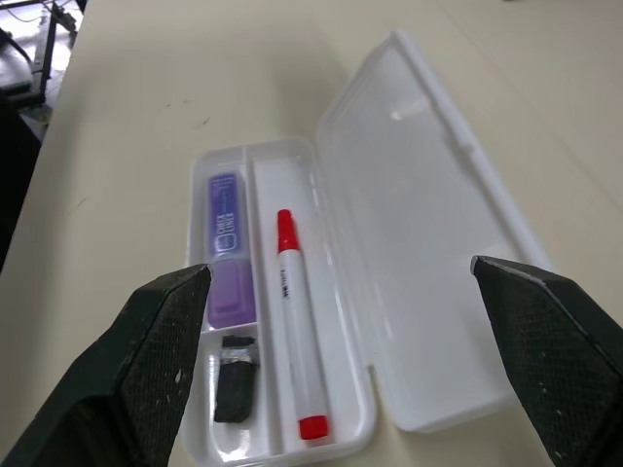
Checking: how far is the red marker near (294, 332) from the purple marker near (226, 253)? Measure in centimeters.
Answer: About 6.1 cm
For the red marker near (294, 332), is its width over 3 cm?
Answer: No
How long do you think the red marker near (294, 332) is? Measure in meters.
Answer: About 0.129 m
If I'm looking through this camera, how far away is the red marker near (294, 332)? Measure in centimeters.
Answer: About 20.0 cm
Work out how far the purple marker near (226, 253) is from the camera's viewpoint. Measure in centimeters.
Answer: About 22.2 cm
